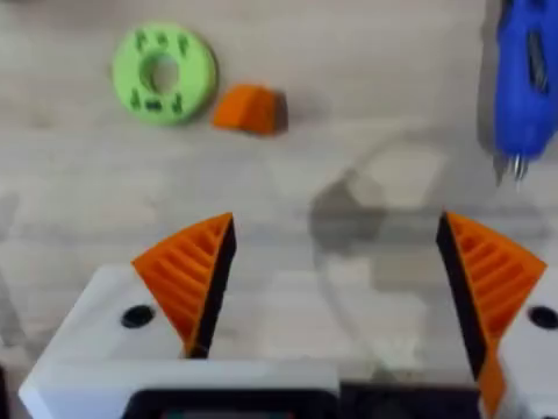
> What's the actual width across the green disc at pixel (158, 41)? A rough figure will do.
9 centimeters
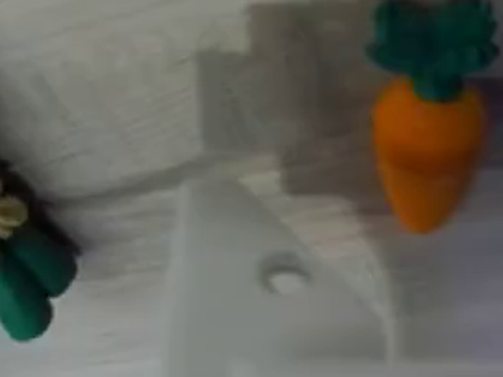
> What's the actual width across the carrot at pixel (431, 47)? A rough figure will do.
3 centimeters
